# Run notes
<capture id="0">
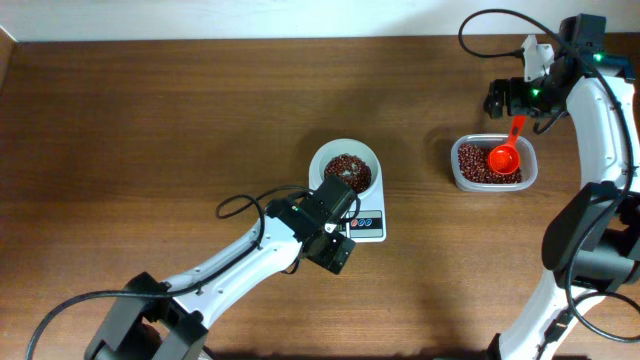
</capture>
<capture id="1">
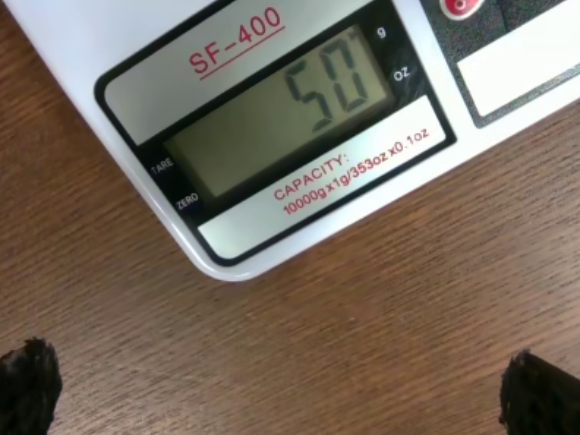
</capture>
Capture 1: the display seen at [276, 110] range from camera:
11.1 centimeters
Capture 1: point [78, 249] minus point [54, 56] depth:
3.6 centimeters
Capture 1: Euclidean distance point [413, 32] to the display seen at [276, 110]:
3.6 centimeters
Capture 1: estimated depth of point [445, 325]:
14.6 centimeters
